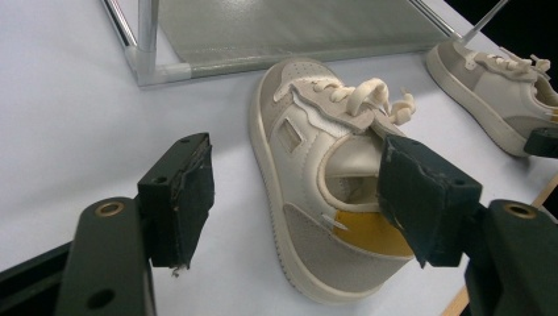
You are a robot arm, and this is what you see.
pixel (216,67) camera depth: 21.2 cm
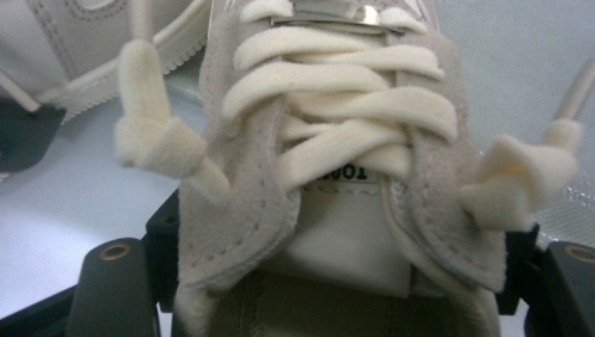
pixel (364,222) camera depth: 5.2 cm
